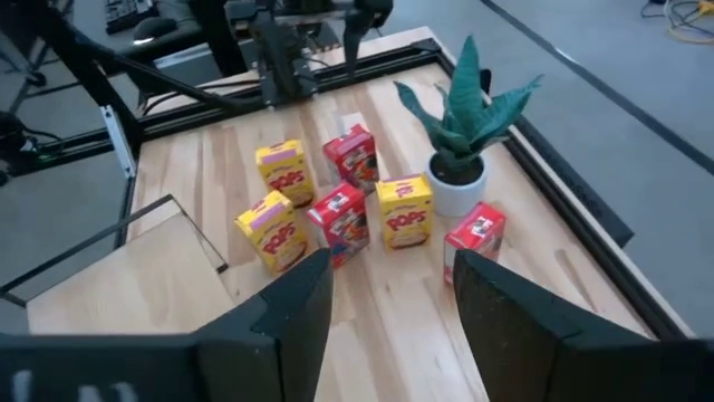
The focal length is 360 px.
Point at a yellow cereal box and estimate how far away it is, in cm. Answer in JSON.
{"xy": [403, 193], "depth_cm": 48.7}
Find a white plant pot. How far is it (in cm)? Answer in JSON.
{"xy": [457, 199], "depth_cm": 56.9}
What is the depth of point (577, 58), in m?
2.25
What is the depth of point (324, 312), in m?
0.09
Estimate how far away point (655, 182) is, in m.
1.64
